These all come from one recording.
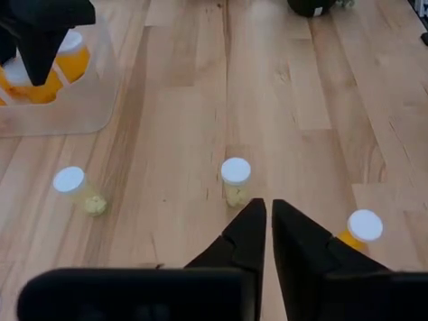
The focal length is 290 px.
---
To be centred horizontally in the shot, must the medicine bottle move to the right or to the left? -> right
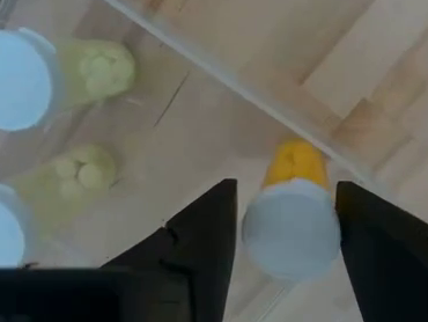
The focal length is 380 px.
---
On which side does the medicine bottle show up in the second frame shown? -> right
